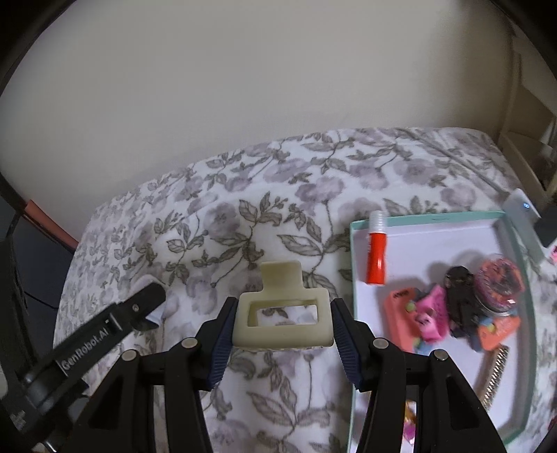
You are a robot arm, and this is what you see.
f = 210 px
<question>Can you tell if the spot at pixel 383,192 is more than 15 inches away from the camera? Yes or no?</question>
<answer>no</answer>
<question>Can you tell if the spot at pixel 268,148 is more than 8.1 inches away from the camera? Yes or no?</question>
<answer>yes</answer>
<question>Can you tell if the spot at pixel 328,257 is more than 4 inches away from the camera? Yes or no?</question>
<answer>yes</answer>
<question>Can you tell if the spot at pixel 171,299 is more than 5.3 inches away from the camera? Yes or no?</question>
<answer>yes</answer>
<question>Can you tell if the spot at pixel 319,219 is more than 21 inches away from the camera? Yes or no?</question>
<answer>no</answer>
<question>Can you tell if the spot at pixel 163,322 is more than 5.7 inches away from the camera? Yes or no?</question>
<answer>yes</answer>
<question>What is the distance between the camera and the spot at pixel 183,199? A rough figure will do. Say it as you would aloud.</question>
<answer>fifteen inches</answer>
